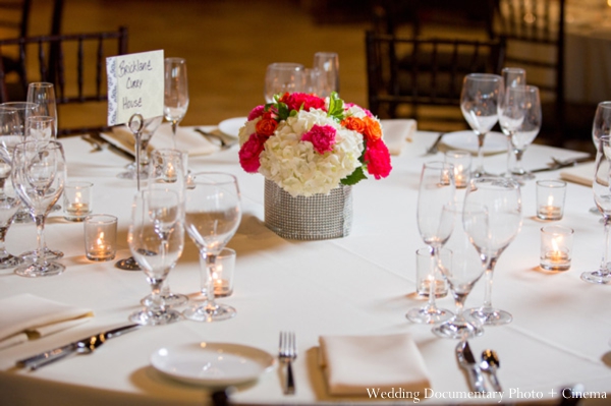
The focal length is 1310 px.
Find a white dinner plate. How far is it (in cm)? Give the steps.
Location: (212, 363)
Opposite edges: (151, 361), (273, 364)
Apparent span = √((273 - 151)² + (364 - 361)²) = 122 px
Real span ≈ 15.8 cm
Distance = focal length × real span / apparent span = 1310 × 15.8 / 122 = 169.7 cm
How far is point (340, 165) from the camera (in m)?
2.104
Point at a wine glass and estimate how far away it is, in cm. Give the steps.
Location: (434, 229)
Opposite edges: (428, 323), (438, 162)
Apparent span = √((438 - 428)² + (323 - 162)²) = 161 px
Real span ≈ 23.0 cm
Distance = focal length × real span / apparent span = 1310 × 23.0 / 161 = 187.1 cm
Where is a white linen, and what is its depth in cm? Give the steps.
Location: (373, 364)
Opposite edges: (321, 360), (426, 368)
Apparent span = √((426 - 321)² + (368 - 360)²) = 105 px
Real span ≈ 13.6 cm
Distance = focal length × real span / apparent span = 1310 × 13.6 / 105 = 169.7 cm
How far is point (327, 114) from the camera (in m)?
2.186
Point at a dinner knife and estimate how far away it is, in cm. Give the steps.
Location: (74, 348)
Opposite edges: (19, 366), (141, 325)
Apparent span = √((141 - 19)² + (366 - 325)²) = 129 px
Real span ≈ 16.9 cm
Distance = focal length × real span / apparent span = 1310 × 16.9 / 129 = 171.6 cm
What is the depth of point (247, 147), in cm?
217.0
